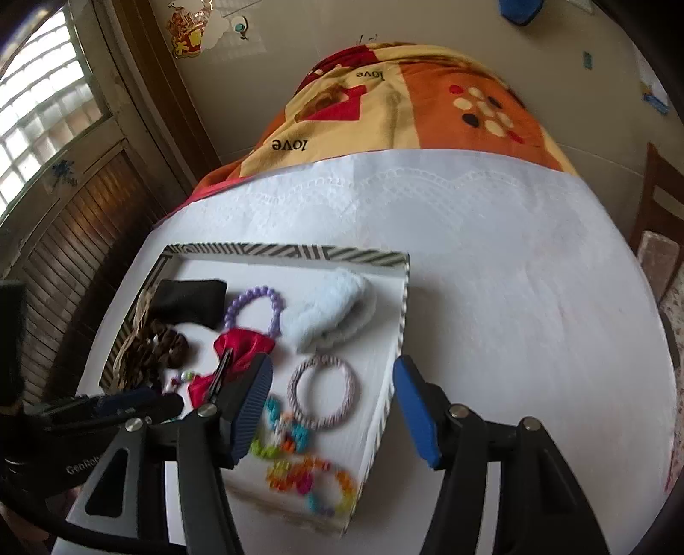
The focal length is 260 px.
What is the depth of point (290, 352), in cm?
23.4
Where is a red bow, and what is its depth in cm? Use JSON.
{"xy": [246, 343], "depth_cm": 22.8}
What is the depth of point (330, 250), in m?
0.247
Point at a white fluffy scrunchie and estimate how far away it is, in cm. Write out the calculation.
Location: (343, 303)
Opposite edges: (292, 344), (368, 280)
Apparent size = √((368 − 292)² + (344 − 280)²) = 99 px
Actual size ≈ 8.0 cm
Distance from the camera = focal length × actual size ÷ apparent size = 260 × 8.0 ÷ 99 = 21.0 cm
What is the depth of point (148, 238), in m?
0.434
